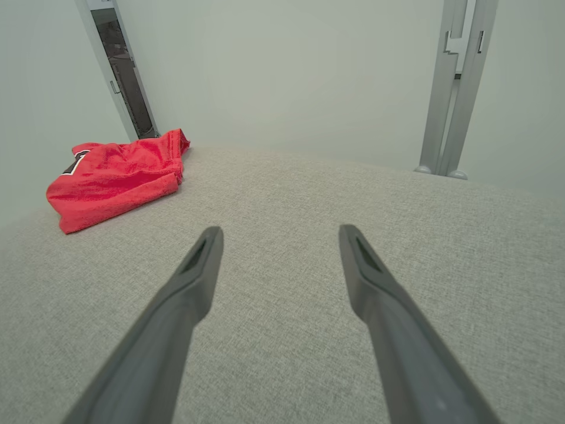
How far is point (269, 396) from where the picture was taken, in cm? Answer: 16.5cm
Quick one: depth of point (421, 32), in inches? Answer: 21.1in
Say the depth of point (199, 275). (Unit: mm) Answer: 83mm
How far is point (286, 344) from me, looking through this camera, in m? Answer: 0.188m
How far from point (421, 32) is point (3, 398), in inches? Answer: 29.0in
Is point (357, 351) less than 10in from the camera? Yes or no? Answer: yes
